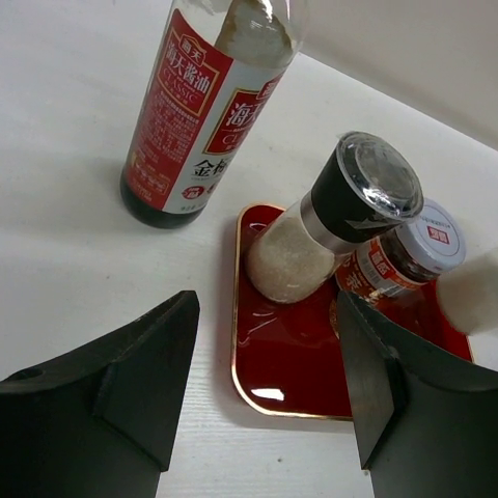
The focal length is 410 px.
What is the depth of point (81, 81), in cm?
33.0
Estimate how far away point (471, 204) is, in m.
0.562
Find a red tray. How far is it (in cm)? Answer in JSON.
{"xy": [287, 367], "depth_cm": 29.6}
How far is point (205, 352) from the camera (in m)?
0.273
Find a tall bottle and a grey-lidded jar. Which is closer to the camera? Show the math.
Tall bottle: pixel (227, 51), depth: about 18.2 cm
Grey-lidded jar: pixel (365, 192), depth: about 21.7 cm
Depths: 18.2 < 21.7
Closer to the camera: tall bottle
